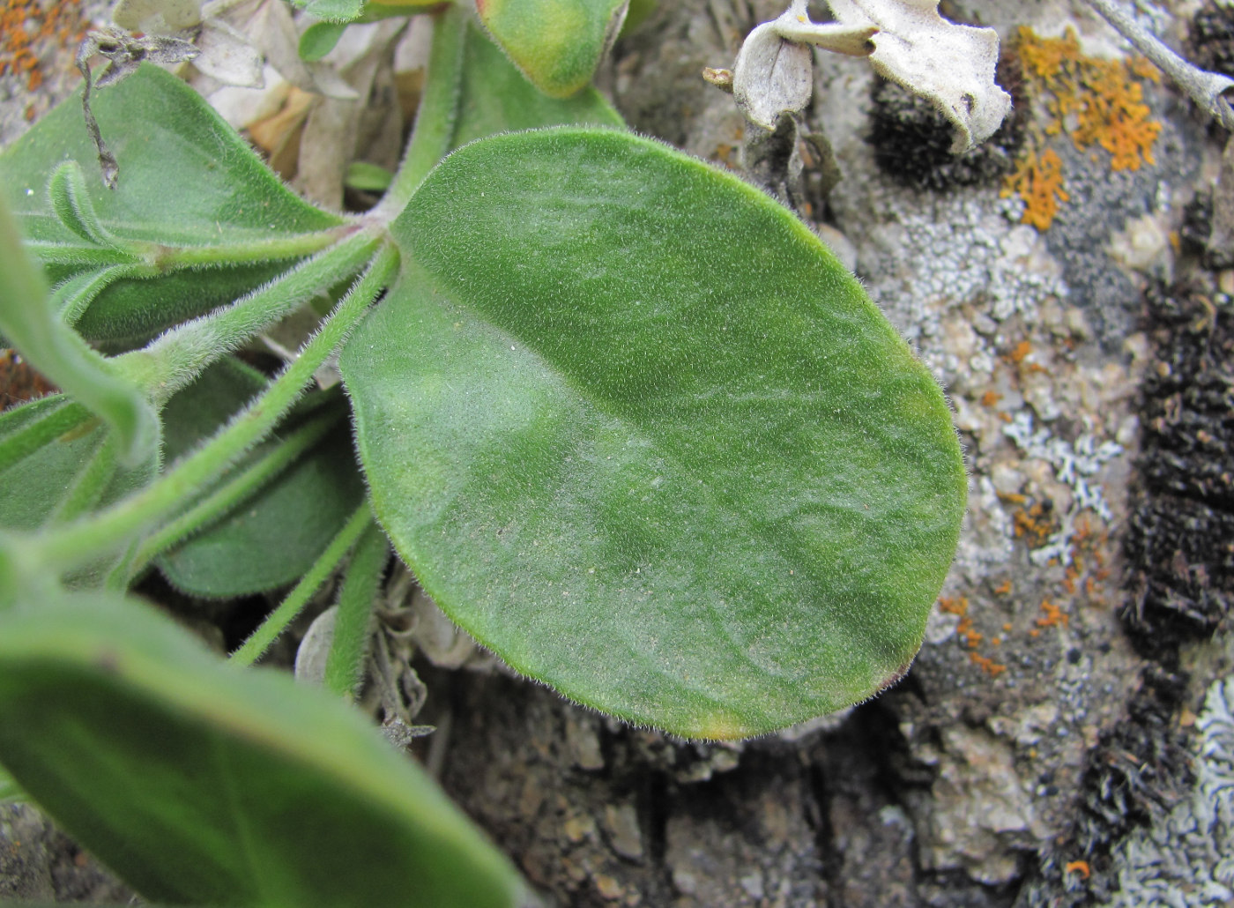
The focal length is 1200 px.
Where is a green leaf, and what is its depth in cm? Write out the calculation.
Position in the image: (653, 435)
Endpoints: (411, 204), (895, 678)
Apparent size = sqrt((895 - 411)^2 + (678 - 204)^2) = 677 px
Actual size: about 5.2 cm
Distance from the camera = focal length * actual size / apparent size = 1200 * 5.2 / 677 = 9.2 cm
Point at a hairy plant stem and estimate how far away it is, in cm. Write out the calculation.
Position in the image: (238, 321)
Endpoints: (135, 383), (379, 240)
Apparent size = sqrt((379 - 135)^2 + (383 - 240)^2) = 283 px
Actual size: about 2.3 cm
Distance from the camera = focal length * actual size / apparent size = 1200 * 2.3 / 283 = 9.8 cm
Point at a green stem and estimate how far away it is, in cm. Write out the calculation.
Position in the image: (211, 453)
Endpoints: (22, 579), (397, 264)
Apparent size = sqrt((397 - 22)^2 + (579 - 264)^2) = 490 px
Actual size: about 3.2 cm
Distance from the camera = focal length * actual size / apparent size = 1200 * 3.2 / 490 = 7.8 cm
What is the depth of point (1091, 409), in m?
0.12
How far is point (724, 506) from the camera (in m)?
0.09
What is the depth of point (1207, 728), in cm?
11.0
